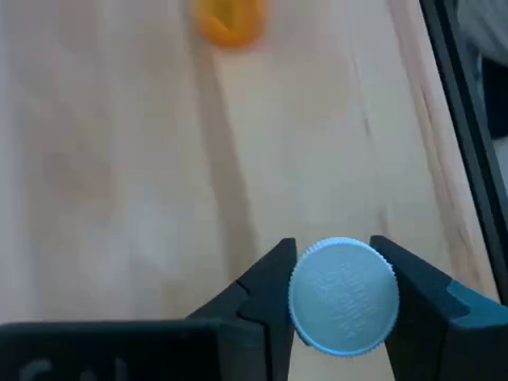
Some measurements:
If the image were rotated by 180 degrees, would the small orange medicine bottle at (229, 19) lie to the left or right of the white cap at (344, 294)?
Right
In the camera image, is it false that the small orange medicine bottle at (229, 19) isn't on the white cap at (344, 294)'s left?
Yes
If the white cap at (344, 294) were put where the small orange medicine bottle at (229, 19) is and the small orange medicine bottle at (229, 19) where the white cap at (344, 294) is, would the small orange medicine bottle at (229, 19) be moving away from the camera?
No
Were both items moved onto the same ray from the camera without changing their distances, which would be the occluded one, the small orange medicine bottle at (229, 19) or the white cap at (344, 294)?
The small orange medicine bottle
